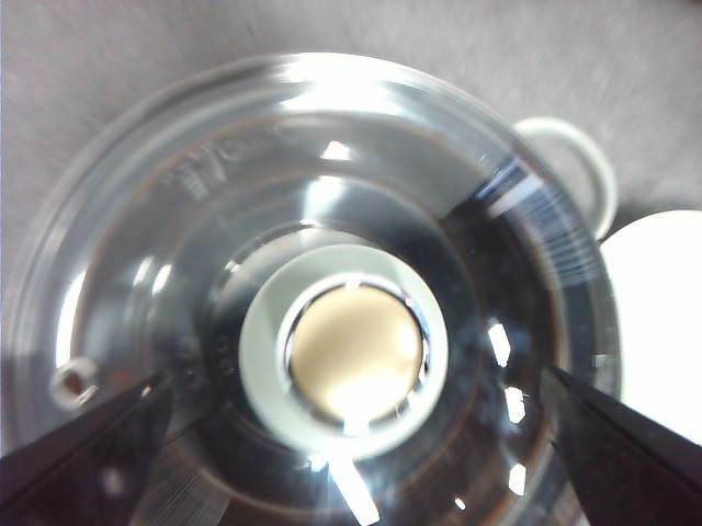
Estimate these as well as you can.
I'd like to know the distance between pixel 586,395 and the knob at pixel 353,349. 67 mm
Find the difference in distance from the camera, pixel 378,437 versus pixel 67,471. 89 mm
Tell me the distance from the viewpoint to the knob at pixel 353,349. 145 mm
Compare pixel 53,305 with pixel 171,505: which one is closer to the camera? pixel 171,505
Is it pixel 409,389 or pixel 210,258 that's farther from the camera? pixel 210,258
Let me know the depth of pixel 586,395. 96 mm
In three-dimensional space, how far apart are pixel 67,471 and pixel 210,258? 215 mm
